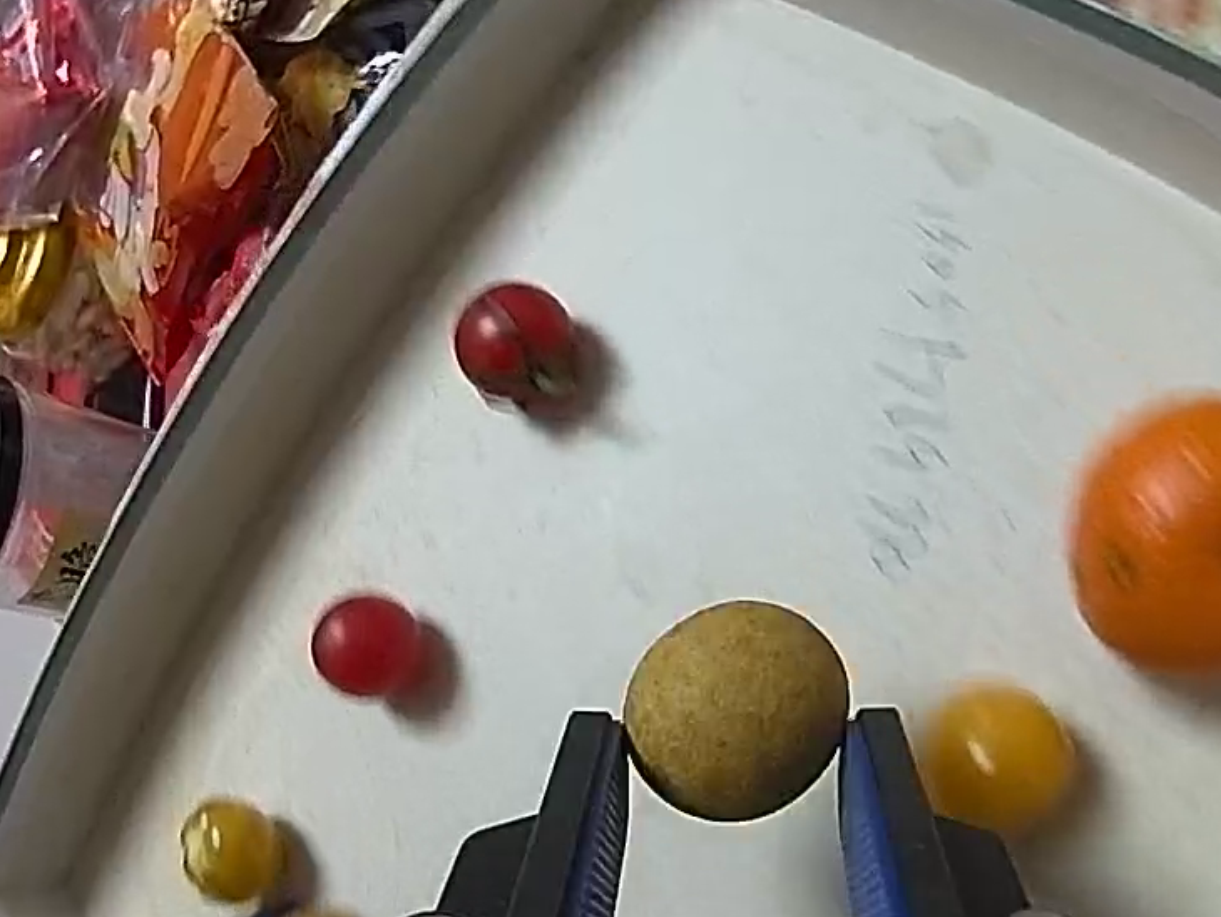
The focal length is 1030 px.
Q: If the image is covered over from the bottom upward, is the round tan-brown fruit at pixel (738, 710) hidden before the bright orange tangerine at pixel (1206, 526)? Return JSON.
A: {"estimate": "yes"}
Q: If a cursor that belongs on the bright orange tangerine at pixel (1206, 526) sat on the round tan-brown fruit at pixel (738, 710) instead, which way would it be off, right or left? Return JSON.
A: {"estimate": "left"}
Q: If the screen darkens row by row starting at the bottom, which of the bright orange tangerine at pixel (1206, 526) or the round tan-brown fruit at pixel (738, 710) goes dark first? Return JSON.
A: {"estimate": "the round tan-brown fruit"}
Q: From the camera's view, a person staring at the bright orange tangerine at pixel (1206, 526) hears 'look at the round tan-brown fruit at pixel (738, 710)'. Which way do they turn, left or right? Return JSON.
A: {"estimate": "left"}
